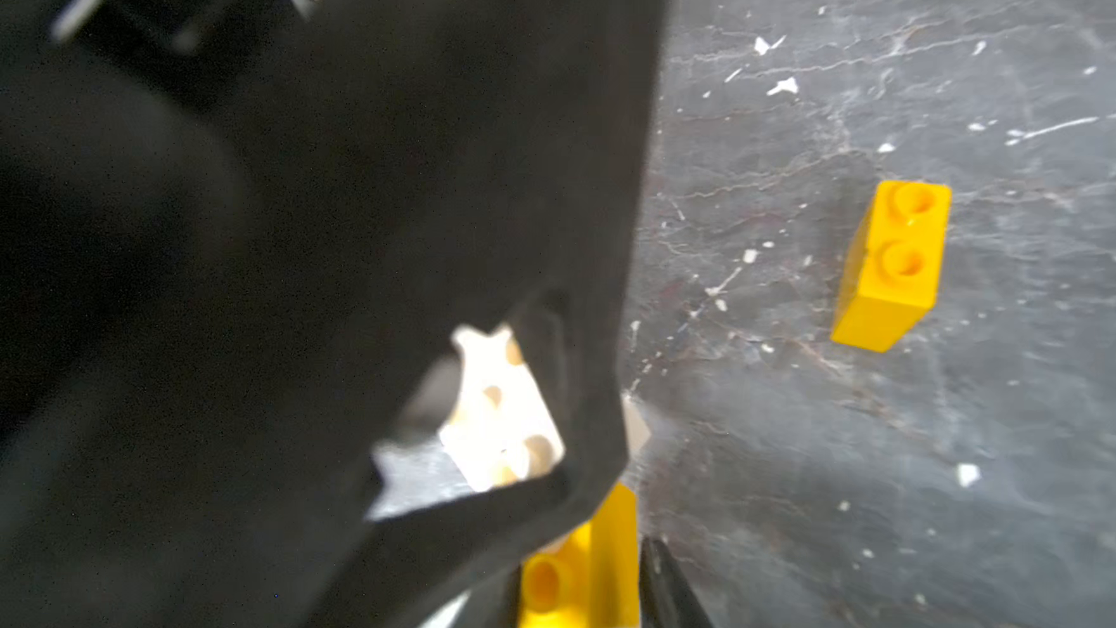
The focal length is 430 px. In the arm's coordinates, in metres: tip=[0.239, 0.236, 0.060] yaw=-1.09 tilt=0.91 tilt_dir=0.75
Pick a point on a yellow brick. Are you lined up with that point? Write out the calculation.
Yellow brick: pixel (893, 264)
Where the gripper would land if lowered vertically: (638, 541)
Offset right in the picture ~ 0.076 m
Offset up in the picture ~ 0.061 m
Picture right, in the arm's axes = (cos(yaw), sin(yaw)) = (cos(-1.09), sin(-1.09)) = (0.462, -0.887)
Picture up, in the arm's axes = (-sin(yaw), cos(yaw)) = (0.887, 0.462)
Move = offset right * picture right + offset up * picture up = 0.076 * (0.462, -0.887) + 0.061 * (0.887, 0.462) = (0.089, -0.039) m
Goal = tip + move = (0.239, 0.236) + (0.089, -0.039) = (0.328, 0.197) m
Length of the move = sqrt(0.089**2 + (-0.039)**2) = 0.097 m
Lined up (within 0.02 m)? 0.097 >= 0.02, so no
